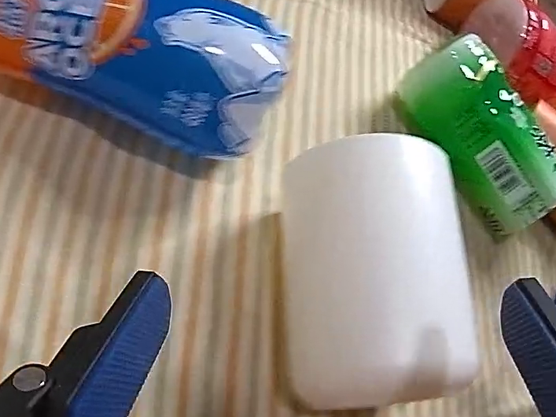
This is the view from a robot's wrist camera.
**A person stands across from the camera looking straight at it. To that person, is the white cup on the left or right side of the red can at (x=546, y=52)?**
Right

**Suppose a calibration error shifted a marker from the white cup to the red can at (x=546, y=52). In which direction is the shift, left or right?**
Right

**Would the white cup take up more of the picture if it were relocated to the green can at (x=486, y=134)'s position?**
No

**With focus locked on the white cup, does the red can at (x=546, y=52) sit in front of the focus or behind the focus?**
Behind the focus

